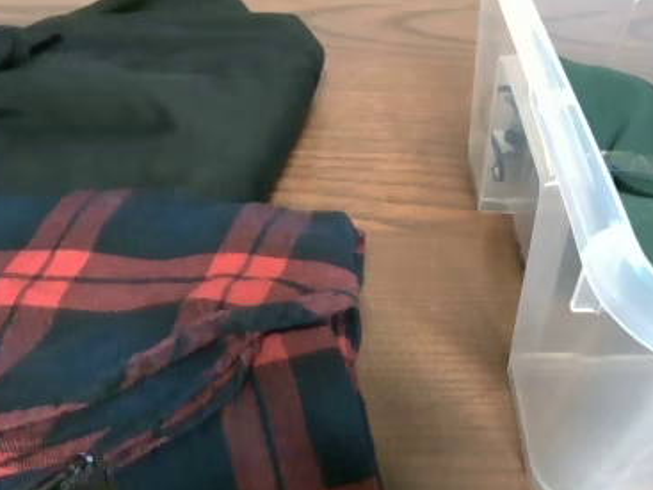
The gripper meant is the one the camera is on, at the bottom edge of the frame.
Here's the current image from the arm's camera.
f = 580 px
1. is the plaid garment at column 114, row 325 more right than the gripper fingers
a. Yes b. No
b.
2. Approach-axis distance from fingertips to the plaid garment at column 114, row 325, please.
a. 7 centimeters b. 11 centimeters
b.
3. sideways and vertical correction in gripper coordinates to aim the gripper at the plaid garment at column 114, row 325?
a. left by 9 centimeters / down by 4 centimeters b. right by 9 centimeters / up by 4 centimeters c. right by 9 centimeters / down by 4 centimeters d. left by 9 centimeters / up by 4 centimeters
a.
